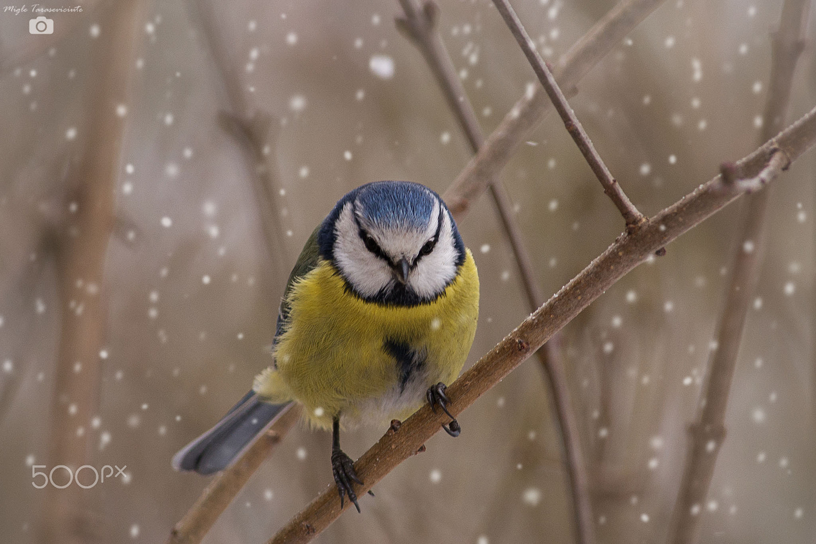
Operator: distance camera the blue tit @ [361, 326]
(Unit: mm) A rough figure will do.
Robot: 294 millimetres
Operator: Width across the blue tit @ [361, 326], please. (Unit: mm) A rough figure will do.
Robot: 62 millimetres
